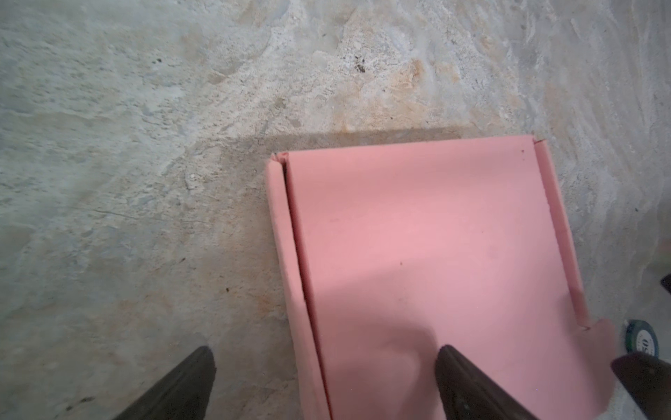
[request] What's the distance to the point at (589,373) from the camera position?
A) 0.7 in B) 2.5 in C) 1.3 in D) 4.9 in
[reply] D)
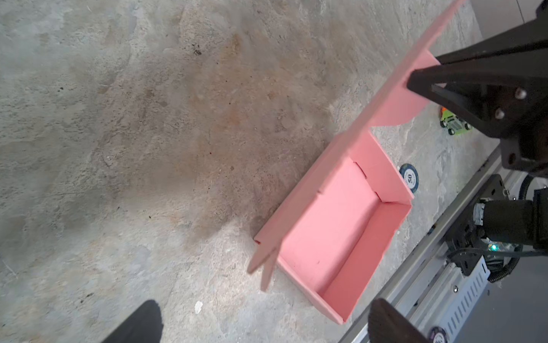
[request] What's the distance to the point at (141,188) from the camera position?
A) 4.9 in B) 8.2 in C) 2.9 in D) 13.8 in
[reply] B)
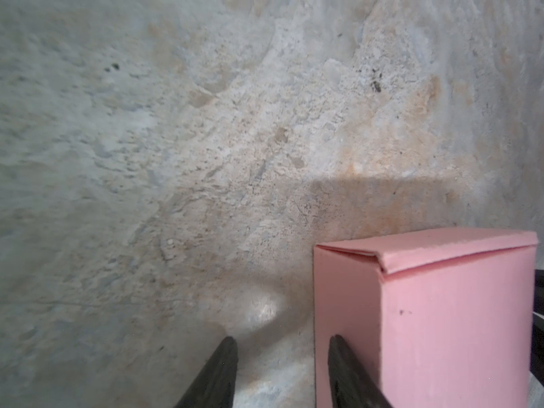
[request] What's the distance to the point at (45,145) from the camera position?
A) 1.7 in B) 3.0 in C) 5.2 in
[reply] B)
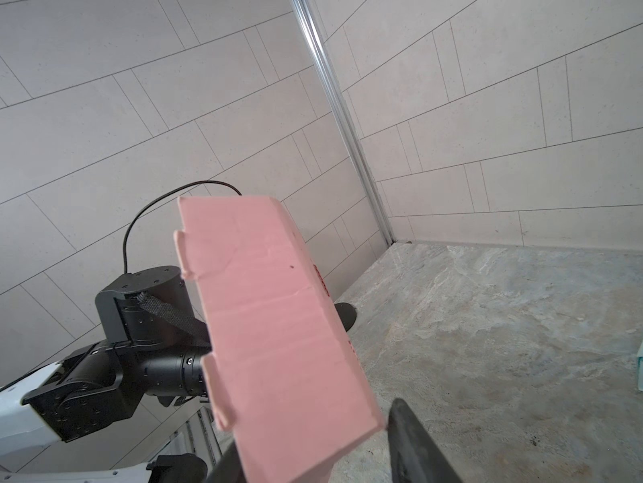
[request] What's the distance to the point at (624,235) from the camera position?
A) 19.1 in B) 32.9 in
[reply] A)
